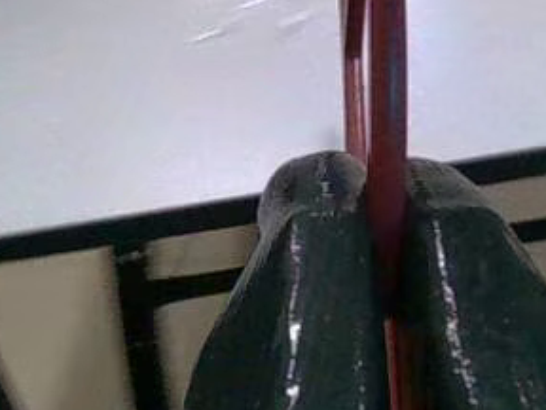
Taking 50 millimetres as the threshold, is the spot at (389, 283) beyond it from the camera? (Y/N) Y
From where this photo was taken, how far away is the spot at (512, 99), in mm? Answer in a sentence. From the viewpoint of this photo, the spot at (512, 99) is 379 millimetres away.
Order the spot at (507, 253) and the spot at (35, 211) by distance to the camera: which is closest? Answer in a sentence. Of the spot at (507, 253) and the spot at (35, 211), the shallower in depth is the spot at (507, 253).
